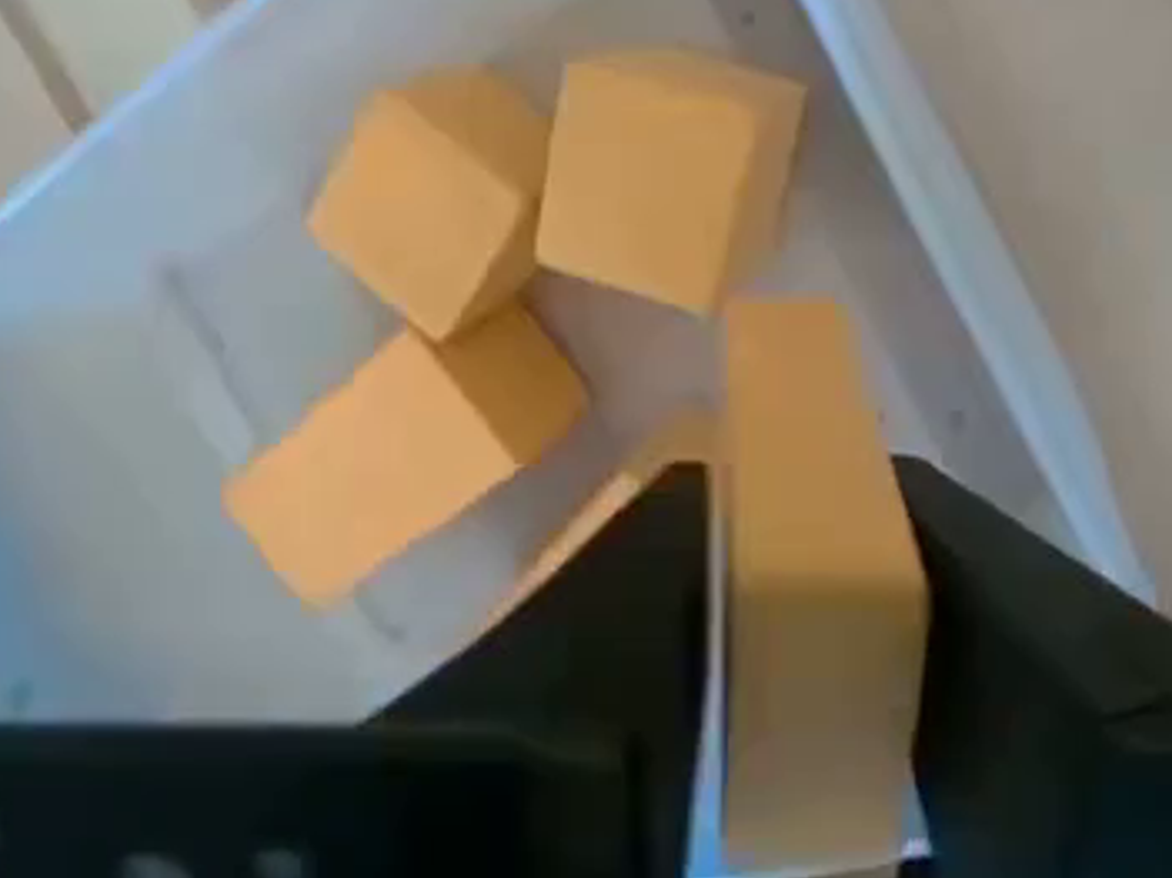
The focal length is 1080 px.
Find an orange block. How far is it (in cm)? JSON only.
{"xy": [449, 412], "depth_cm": 17.4}
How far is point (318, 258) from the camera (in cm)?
21.4
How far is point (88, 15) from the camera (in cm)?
21.4
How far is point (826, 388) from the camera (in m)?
0.11
